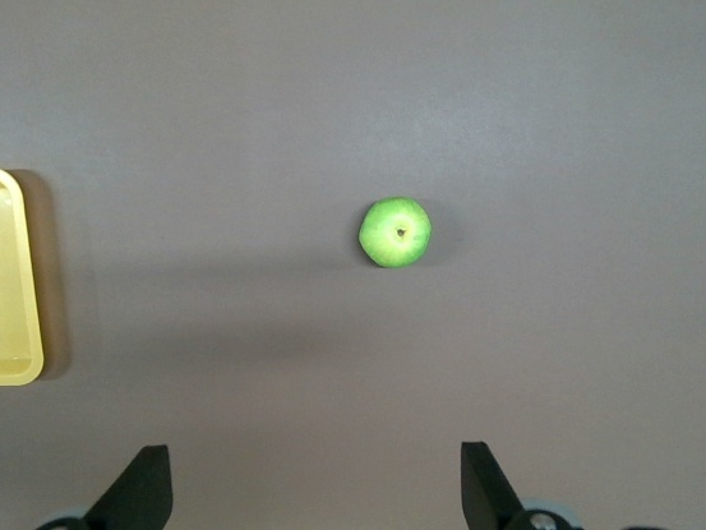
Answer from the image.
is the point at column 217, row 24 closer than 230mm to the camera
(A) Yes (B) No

(B)

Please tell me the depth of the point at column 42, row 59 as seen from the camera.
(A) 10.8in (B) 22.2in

(B)

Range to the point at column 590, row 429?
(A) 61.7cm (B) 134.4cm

(A)

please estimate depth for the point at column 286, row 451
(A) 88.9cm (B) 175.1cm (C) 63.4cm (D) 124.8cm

(C)

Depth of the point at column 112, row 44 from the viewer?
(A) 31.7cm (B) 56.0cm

(B)

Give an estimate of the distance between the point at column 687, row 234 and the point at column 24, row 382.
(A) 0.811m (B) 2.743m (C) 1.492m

(A)

